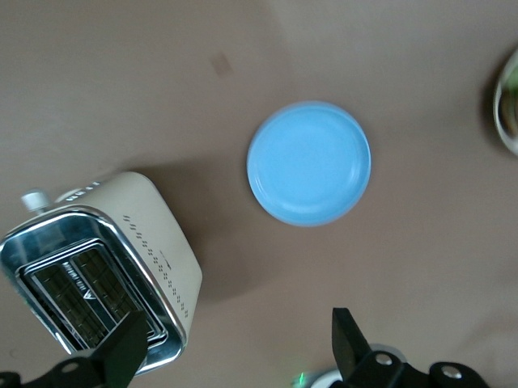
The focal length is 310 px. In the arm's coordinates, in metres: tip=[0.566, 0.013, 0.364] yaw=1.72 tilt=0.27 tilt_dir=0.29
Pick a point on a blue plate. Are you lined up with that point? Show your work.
Blue plate: pixel (308, 163)
Going straight down, the gripper lands at: (245, 157)
Offset right in the picture ≈ 0.103 m
Offset up in the picture ≈ -0.012 m
Picture right, in the arm's axes = (cos(yaw), sin(yaw)) = (cos(1.72), sin(1.72)) = (-0.149, 0.989)
Picture up, in the arm's axes = (-sin(yaw), cos(yaw)) = (-0.989, -0.149)
Move = offset right * picture right + offset up * picture up = 0.103 * (-0.149, 0.989) + (-0.012) * (-0.989, -0.149) = (-0.003, 0.104) m
Target = tip + move = (0.566, 0.013) + (-0.003, 0.104) = (0.563, 0.117) m
Distance to move = sqrt((-0.003)^2 + 0.104^2) = 0.104 m
Lined up (within 0.02 m)? 0.104 >= 0.02, so no
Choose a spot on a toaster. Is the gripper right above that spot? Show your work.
Toaster: pixel (105, 254)
Going straight down, the gripper lands at: (245, 157)
Offset right in the picture ≈ -0.163 m
Offset up in the picture ≈ -0.069 m
Picture right, in the arm's axes = (cos(yaw), sin(yaw)) = (cos(1.72), sin(1.72)) = (-0.149, 0.989)
Picture up, in the arm's axes = (-sin(yaw), cos(yaw)) = (-0.989, -0.149)
Move = offset right * picture right + offset up * picture up = -0.163 * (-0.149, 0.989) + (-0.069) * (-0.989, -0.149) = (0.093, -0.151) m
Target = tip + move = (0.566, 0.013) + (0.093, -0.151) = (0.659, -0.138) m
Distance to move = sqrt(0.093^2 + (-0.151)^2) = 0.177 m
Lined up (within 0.02 m)? 0.177 >= 0.02, so no
